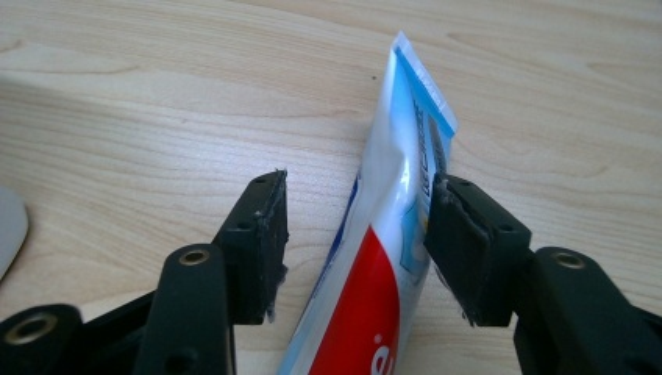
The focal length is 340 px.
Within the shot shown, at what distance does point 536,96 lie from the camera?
17.4cm

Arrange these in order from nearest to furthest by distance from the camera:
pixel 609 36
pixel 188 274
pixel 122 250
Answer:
pixel 188 274 → pixel 122 250 → pixel 609 36

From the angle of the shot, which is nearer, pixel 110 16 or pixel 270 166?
pixel 270 166

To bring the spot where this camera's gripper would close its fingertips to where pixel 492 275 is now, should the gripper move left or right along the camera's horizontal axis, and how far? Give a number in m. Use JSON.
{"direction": "right", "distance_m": 0.026}

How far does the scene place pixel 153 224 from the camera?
145 millimetres

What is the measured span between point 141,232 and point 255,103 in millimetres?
78

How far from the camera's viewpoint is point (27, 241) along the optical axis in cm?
14.1

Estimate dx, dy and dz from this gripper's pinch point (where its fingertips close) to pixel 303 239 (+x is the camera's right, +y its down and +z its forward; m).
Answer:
(-0.020, 0.016, 0.032)

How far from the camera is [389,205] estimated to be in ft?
0.345

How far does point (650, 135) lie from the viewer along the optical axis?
168 mm

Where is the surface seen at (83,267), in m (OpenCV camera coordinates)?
(-0.101, 0.033, 0.138)

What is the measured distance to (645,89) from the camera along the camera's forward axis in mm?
177

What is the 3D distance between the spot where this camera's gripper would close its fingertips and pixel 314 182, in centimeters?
4.5

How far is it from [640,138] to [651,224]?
0.045m

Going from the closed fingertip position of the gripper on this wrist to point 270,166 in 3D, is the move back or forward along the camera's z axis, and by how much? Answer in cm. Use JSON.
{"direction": "forward", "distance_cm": 4.4}

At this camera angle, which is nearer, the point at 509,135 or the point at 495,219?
the point at 495,219

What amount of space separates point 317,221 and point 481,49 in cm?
13.1

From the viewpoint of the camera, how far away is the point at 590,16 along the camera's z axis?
194 millimetres

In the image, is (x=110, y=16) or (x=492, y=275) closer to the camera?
(x=492, y=275)

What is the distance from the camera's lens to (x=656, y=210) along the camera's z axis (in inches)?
6.07

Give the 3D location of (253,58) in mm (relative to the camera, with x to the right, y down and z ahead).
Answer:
(-40, -67, 177)

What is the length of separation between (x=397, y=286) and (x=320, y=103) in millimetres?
102

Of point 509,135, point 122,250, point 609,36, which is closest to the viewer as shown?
point 122,250

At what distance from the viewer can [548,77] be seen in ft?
0.586

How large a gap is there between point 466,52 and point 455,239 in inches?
5.44

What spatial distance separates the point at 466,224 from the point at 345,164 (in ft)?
0.276

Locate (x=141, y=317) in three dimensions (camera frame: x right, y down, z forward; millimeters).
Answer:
(-36, 25, 65)
